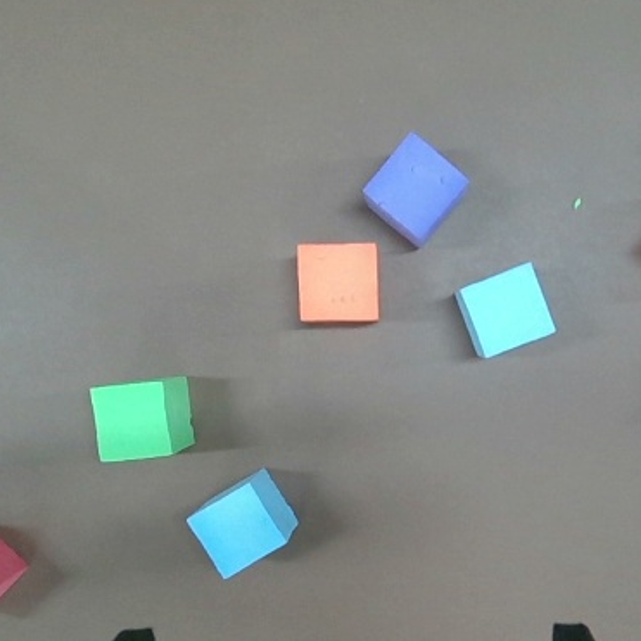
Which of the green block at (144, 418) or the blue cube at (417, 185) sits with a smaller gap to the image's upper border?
the blue cube
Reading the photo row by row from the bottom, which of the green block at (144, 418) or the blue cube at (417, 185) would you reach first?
the green block
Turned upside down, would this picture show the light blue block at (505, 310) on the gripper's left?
yes
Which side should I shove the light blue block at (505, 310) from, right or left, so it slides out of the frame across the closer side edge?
left
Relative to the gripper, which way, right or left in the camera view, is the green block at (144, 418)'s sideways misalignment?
left
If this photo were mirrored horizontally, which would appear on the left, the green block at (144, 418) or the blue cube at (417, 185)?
the blue cube
